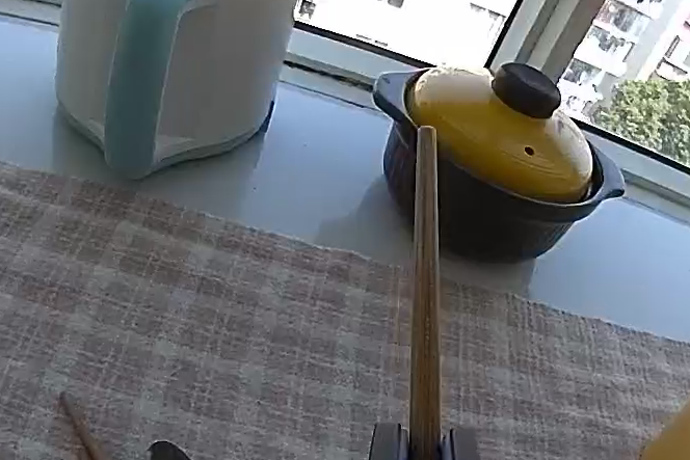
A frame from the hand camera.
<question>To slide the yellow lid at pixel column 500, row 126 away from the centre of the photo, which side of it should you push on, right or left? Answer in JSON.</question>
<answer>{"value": "left"}</answer>
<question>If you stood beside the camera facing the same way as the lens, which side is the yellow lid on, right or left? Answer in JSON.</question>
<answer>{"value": "right"}</answer>
